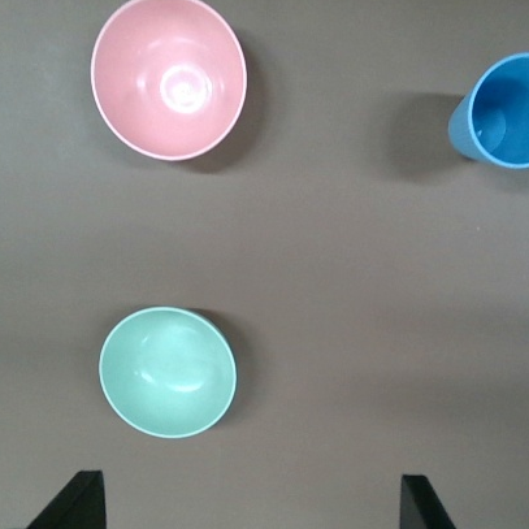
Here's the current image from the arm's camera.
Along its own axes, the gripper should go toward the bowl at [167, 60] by 102 millimeters to the left and 250 millimeters up.
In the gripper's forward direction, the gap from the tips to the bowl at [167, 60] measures 340 millimeters.
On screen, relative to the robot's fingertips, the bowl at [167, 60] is higher.
